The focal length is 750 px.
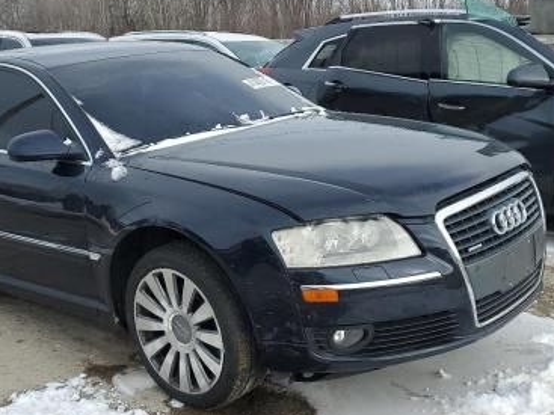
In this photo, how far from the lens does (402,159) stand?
3302mm

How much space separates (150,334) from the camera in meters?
3.39

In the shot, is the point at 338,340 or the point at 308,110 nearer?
the point at 338,340

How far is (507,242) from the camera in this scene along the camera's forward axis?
3291mm

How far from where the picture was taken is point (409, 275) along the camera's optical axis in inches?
114

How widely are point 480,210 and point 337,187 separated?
2.12 feet

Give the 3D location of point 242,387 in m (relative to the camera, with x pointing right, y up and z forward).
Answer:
(-0.14, -0.73, 3.09)

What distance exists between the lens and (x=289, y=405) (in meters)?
3.31

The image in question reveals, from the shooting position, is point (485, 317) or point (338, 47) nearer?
point (485, 317)

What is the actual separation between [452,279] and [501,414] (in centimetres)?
62

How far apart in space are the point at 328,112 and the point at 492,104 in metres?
1.73

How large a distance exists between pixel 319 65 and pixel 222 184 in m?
3.69

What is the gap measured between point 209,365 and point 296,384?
0.54 m

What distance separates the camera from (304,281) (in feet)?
9.28

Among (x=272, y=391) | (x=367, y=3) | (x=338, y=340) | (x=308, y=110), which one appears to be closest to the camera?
(x=338, y=340)

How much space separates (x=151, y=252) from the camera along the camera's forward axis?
10.7 feet

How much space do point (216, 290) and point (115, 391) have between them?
822mm

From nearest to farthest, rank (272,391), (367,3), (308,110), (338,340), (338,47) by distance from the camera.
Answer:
1. (338,340)
2. (272,391)
3. (308,110)
4. (338,47)
5. (367,3)

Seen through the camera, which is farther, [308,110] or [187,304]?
[308,110]

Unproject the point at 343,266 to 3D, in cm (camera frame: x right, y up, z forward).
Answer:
(25, -22, 285)

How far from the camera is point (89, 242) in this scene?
3.47 m

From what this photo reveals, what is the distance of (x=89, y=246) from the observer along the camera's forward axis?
3473 millimetres

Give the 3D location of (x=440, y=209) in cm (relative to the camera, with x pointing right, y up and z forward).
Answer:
(64, -1, 302)
